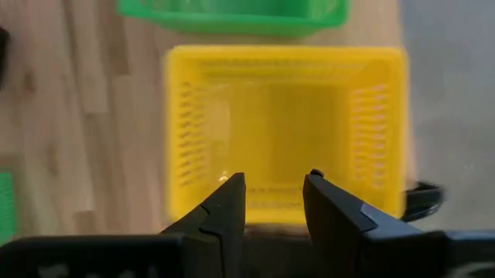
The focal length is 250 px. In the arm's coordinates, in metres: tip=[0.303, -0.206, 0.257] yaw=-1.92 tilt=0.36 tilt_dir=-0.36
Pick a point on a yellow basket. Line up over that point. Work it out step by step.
Yellow basket: pixel (286, 127)
Spot straight below the gripper: (263, 160)
Offset right in the image ~ 0.021 m
Offset up in the image ~ 0.030 m
Image right, in the arm's axes = (cos(yaw), sin(yaw)) = (cos(-1.92), sin(-1.92)) = (-0.342, -0.940)
Image up, in the arm's axes = (-sin(yaw), cos(yaw)) = (0.940, -0.342)
Move = offset right * image right + offset up * image up = 0.021 * (-0.342, -0.940) + 0.030 * (0.940, -0.342) = (0.021, -0.030) m
Target = tip + move = (0.303, -0.206) + (0.021, -0.030) = (0.324, -0.236) m
Distance to move = sqrt(0.021**2 + (-0.030)**2) = 0.037 m
Lined up to begin with (within 0.02 m)? 0.037 >= 0.02, so no
